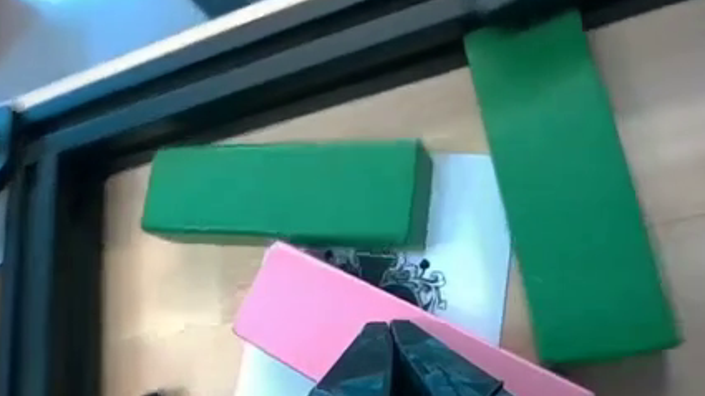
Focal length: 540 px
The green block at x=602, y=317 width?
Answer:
Side to side, the width of the green block at x=602, y=317 is about 1.0 inches.
